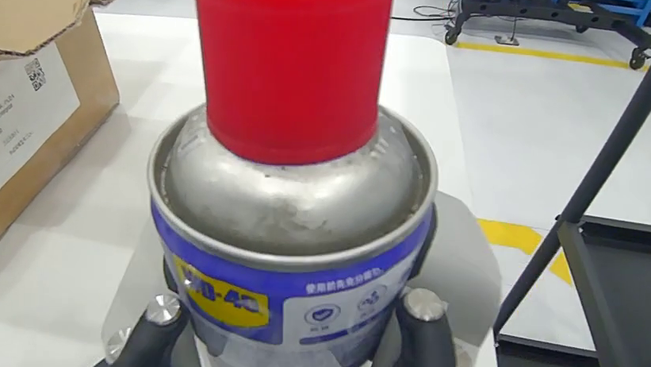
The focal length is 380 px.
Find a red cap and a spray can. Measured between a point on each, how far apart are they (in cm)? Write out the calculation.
Red cap: at (292, 21), depth: about 5.6 cm
Spray can: at (292, 195), depth: about 7.1 cm
Offset in the image plane: about 2.5 cm
Depth offset = 7.1 - 5.6 = 1.5 cm
Total distance = sqrt(offset in the image plane^2 + depth offset^2) = sqrt(2.5^2 + 1.5^2) = 2.9 cm
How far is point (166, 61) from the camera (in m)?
0.47
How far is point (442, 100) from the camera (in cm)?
39.1
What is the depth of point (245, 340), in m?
0.09
